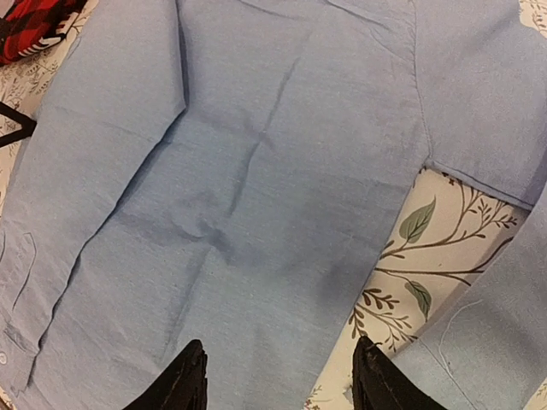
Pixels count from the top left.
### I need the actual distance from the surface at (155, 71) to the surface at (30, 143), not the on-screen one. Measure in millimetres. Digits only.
175

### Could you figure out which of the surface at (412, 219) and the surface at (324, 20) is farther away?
surface at (324, 20)

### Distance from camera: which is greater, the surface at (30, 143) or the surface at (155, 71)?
surface at (30, 143)

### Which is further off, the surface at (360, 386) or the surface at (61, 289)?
surface at (61, 289)

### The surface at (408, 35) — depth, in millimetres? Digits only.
181

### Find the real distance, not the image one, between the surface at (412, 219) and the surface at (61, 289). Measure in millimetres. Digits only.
264

